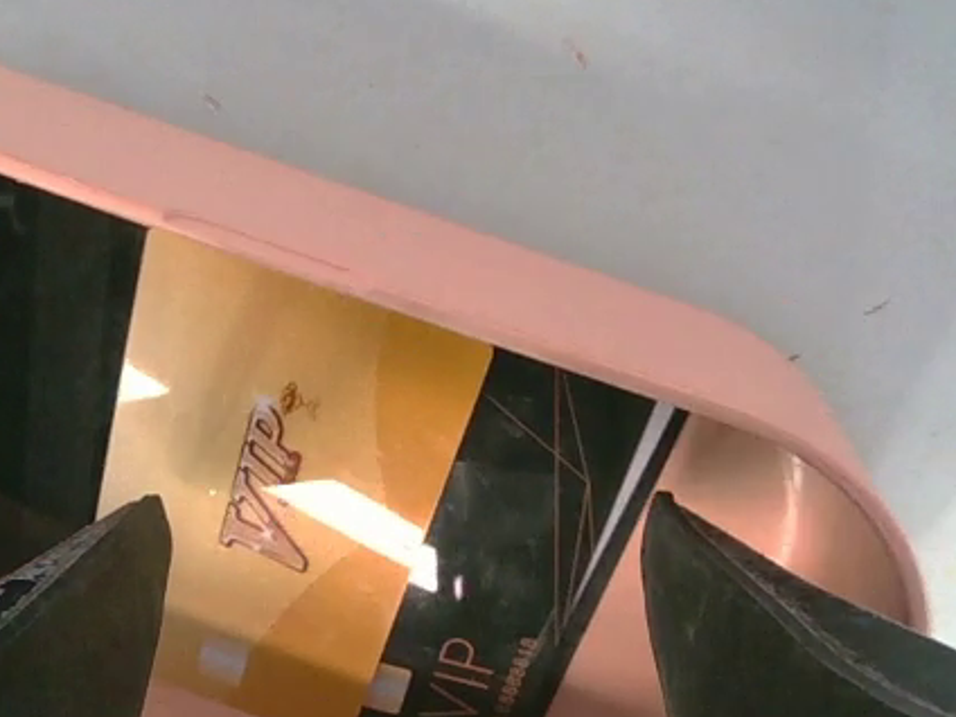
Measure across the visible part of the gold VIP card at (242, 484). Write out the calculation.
True span ≈ 5.3 cm
Edges: (108, 451), (424, 529)
Span in pixels = √((424 − 108)² + (529 − 451)²) = 325 px
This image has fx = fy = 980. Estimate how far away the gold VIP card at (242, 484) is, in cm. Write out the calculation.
Depth = focal length × true span / span in pixels = 980 × 5.3 / 325 = 16.0 cm
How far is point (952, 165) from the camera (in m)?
0.14
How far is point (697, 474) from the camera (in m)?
0.15
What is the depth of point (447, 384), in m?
0.14
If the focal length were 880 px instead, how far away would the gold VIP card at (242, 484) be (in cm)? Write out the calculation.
Depth = focal length × true span / span in pixels = 880 × 5.3 / 325 = 14.4 cm
